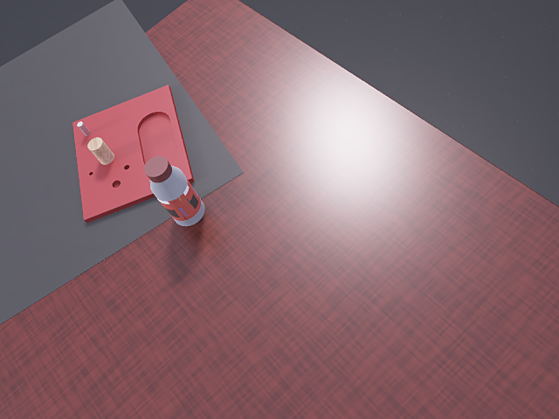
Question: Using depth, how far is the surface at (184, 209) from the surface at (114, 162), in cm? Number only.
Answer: 17.2

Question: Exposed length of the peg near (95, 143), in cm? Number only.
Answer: 3.6

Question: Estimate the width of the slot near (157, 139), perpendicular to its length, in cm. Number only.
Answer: 5.2

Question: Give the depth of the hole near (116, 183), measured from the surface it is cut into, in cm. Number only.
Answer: 0.6

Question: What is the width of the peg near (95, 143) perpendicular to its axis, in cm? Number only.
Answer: 2.2

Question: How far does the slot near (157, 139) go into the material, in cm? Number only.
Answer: 0.6

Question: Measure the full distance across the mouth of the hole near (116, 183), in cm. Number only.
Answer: 1.3

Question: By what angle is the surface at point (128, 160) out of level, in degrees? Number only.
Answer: 0

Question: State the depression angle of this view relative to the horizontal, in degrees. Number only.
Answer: 57

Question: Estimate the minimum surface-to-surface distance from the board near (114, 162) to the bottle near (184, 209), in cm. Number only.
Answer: 2.2

